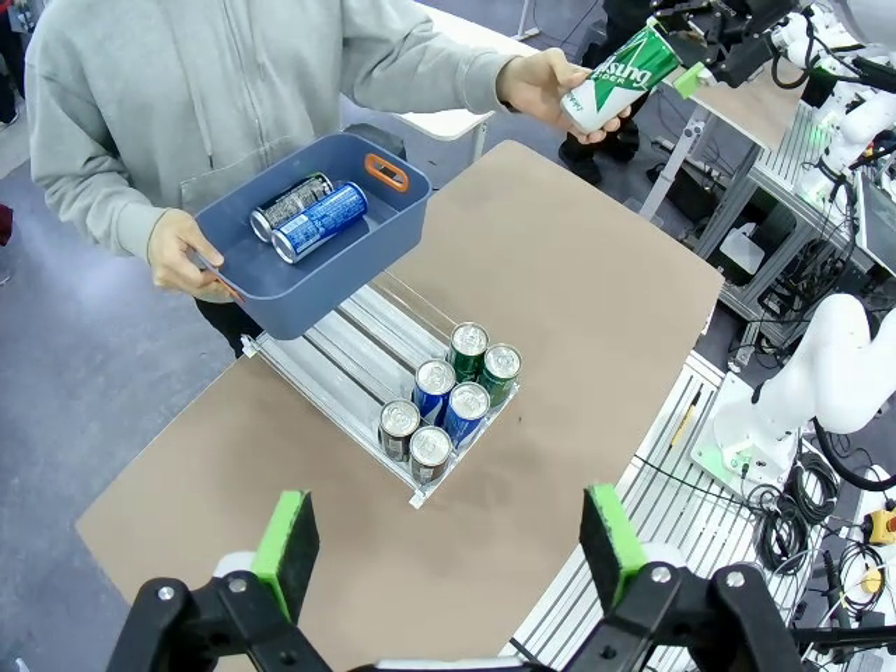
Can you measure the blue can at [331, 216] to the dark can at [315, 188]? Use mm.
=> 59 mm
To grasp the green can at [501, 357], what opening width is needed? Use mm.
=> 47 mm
